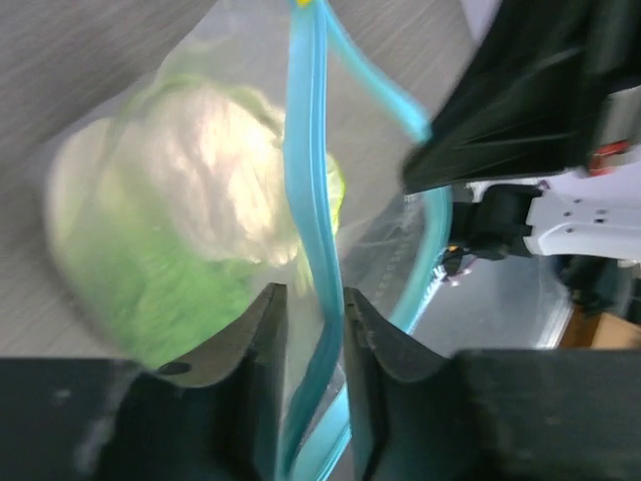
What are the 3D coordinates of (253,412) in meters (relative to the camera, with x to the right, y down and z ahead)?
(-0.015, 0.037, 0.085)

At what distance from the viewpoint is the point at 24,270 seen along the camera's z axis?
27.6cm

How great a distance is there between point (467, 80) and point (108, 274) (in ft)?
0.942

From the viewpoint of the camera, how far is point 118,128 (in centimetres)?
29.6

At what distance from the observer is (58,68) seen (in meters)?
0.281

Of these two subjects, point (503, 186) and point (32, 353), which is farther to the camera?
point (503, 186)

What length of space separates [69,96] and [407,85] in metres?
0.389

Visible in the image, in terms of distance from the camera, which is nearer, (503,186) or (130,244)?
(130,244)

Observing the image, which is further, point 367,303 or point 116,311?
point 116,311

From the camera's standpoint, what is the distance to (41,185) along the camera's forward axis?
27.9 cm

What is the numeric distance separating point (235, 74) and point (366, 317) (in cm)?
32.3

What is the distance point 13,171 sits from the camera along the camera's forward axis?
10.59 inches

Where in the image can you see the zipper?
[306,170]

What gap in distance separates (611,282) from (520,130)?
0.888m

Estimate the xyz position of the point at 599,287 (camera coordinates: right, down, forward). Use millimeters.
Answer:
(597, 102, 836)

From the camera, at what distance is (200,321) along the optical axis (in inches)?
14.13

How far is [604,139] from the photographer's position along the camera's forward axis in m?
0.163

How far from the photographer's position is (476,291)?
2.176 feet
